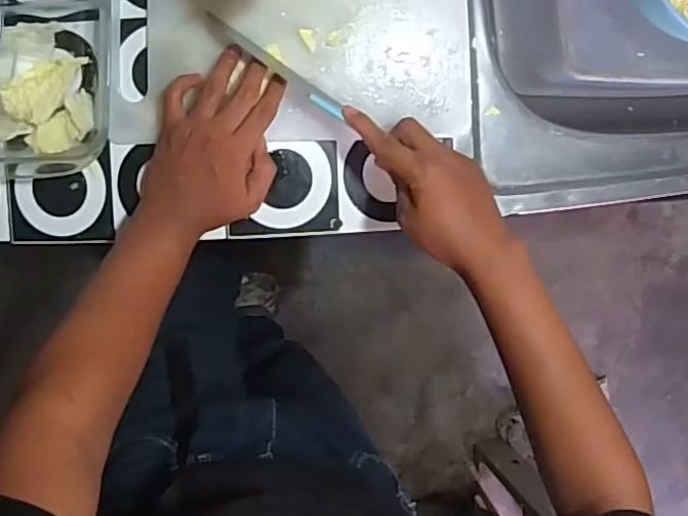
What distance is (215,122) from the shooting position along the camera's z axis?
48.8 cm

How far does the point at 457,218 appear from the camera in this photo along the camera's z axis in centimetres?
47.9

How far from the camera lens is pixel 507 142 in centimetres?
58.3

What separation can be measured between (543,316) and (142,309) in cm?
28.9

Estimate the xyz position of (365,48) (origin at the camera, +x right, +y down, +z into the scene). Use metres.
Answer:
(0.020, -0.181, 0.530)

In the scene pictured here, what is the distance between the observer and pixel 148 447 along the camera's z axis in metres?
0.59

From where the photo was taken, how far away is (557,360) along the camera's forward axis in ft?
1.48

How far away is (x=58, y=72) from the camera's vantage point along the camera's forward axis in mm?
478

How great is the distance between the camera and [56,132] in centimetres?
48.6

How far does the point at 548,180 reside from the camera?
59.6cm

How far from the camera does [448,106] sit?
1.806ft

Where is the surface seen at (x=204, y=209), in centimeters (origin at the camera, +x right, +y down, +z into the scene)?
(-11.3, -3.8, 50.7)

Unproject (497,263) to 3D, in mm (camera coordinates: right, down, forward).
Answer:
(117, 7, 474)
